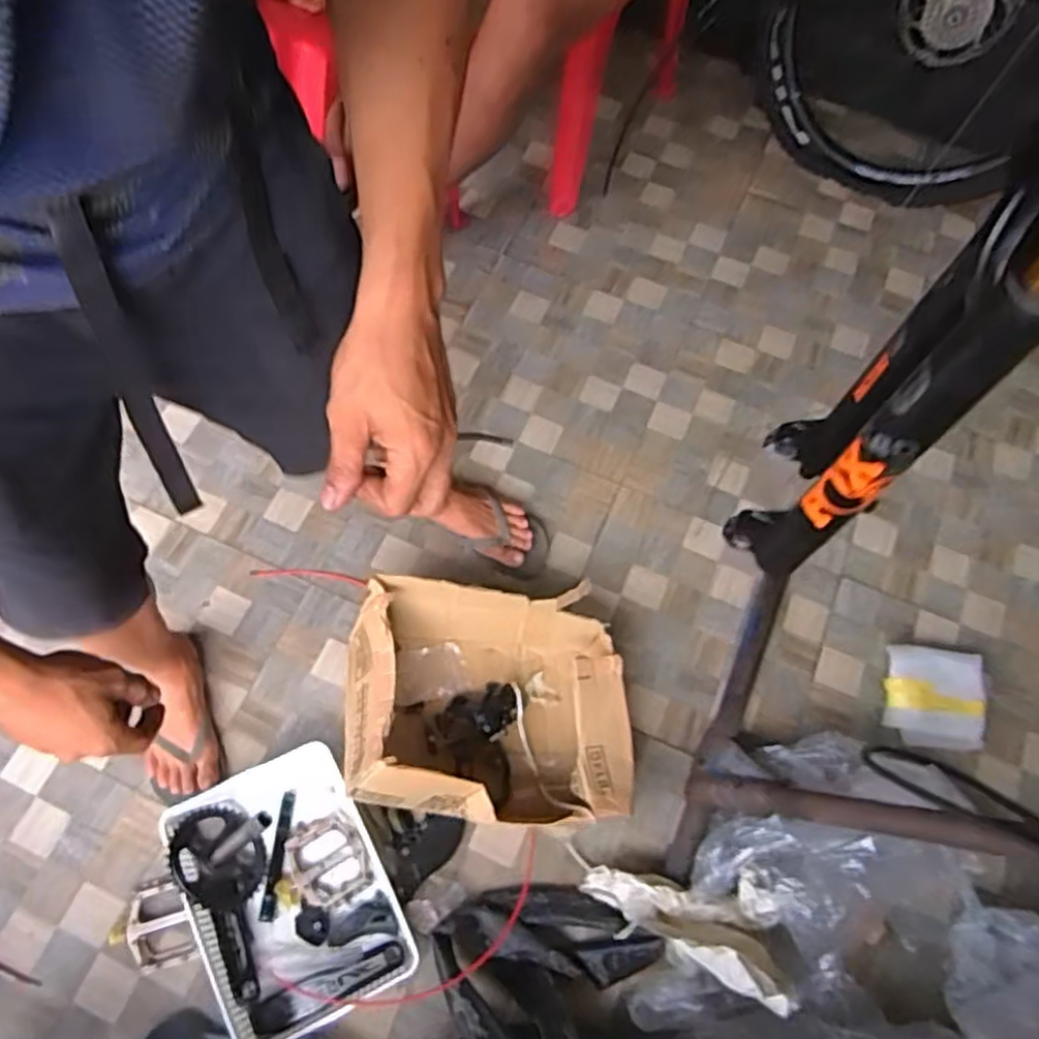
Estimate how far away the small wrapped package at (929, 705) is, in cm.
120.3
